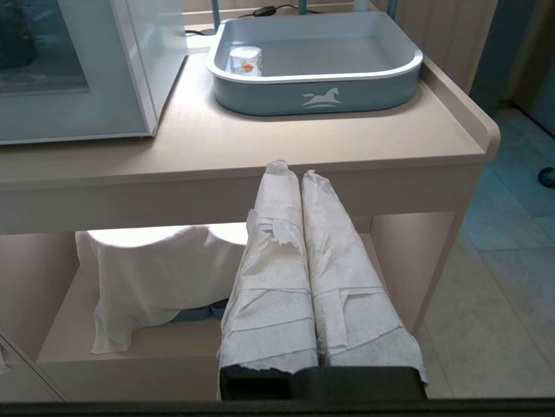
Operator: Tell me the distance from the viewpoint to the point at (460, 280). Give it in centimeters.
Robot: approximately 142.7cm
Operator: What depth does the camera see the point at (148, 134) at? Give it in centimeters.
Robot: approximately 51.8cm
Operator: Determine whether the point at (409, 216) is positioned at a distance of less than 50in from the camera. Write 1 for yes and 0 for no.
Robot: 1
